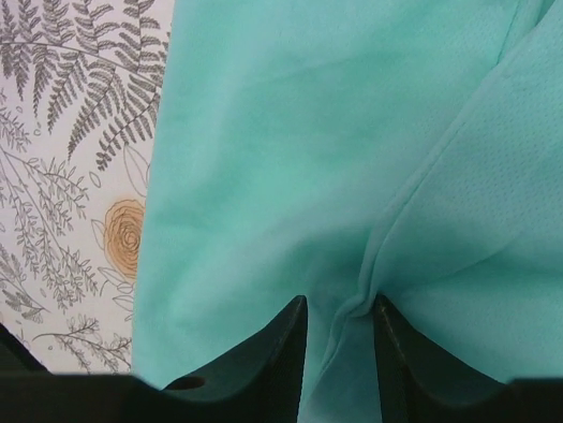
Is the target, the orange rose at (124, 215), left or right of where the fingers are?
left
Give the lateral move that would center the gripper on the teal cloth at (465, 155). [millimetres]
right 37
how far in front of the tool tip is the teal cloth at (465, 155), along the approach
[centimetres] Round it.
2
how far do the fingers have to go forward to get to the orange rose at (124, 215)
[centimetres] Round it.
6
